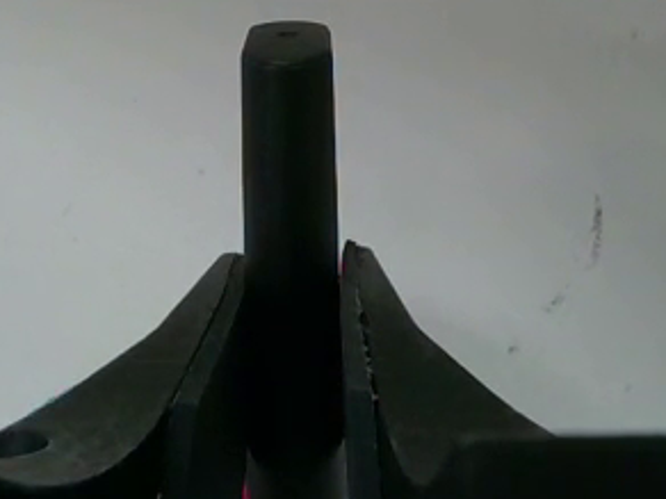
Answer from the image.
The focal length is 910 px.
Between point <569, 21> and point <598, 415>, which is further from where the shot was taken? point <569, 21>
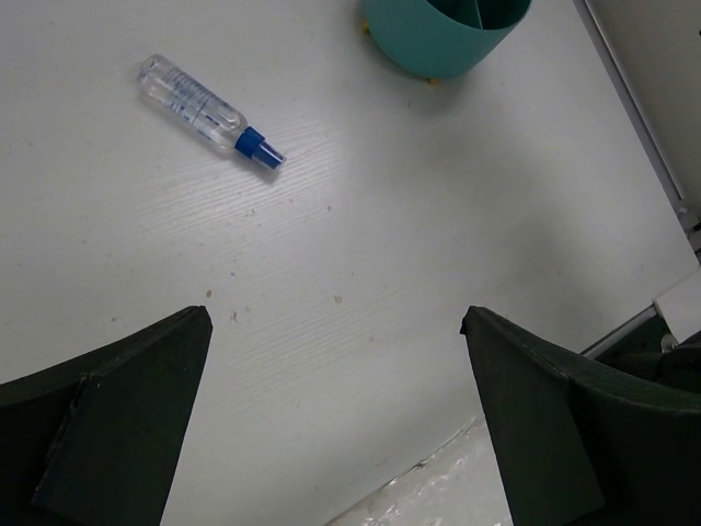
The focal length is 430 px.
Between point <543, 491> and point <267, 110>, which is further from where the shot was taken? point <267, 110>
